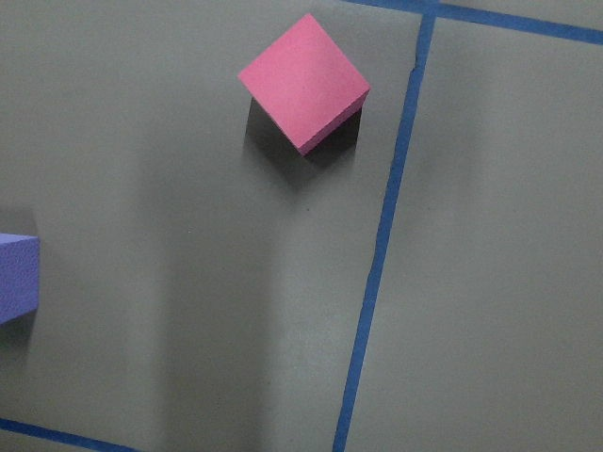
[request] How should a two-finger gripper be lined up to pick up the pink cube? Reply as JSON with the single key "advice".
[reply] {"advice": "Rotate the gripper so its fingers are parallel to two opposite sides of the cube, then close gently."}
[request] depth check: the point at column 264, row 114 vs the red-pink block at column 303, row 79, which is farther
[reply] point at column 264, row 114
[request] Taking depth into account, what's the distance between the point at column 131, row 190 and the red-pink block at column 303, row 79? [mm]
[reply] 170
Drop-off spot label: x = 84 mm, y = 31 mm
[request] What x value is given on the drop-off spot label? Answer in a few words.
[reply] 84 mm
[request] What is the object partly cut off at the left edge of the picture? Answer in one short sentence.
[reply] It is a purple-blue block.
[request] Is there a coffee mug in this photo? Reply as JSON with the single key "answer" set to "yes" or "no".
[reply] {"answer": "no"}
